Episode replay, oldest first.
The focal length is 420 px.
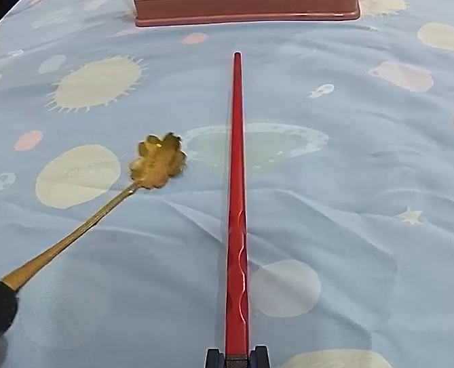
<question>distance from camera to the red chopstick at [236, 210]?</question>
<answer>16.4 cm</answer>
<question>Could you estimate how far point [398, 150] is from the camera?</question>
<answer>18.4 cm</answer>
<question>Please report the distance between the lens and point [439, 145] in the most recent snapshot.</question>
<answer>18.5 cm</answer>
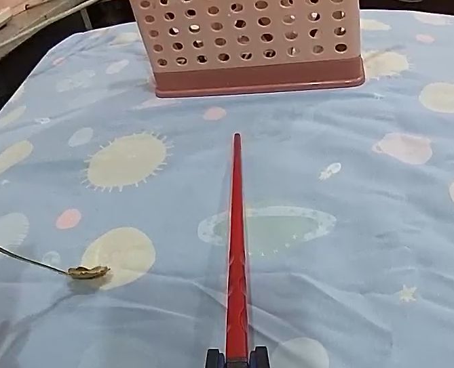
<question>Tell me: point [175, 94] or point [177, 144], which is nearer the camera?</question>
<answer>Point [177, 144]</answer>
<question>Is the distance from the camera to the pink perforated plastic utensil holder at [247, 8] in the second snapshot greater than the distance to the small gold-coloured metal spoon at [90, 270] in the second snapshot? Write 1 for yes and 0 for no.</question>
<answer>1</answer>
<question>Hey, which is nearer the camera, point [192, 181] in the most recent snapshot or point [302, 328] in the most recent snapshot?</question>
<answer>Point [302, 328] in the most recent snapshot</answer>
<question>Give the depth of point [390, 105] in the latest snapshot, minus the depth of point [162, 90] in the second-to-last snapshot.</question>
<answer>5.2 cm</answer>
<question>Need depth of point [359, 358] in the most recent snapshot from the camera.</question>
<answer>15.8 cm</answer>
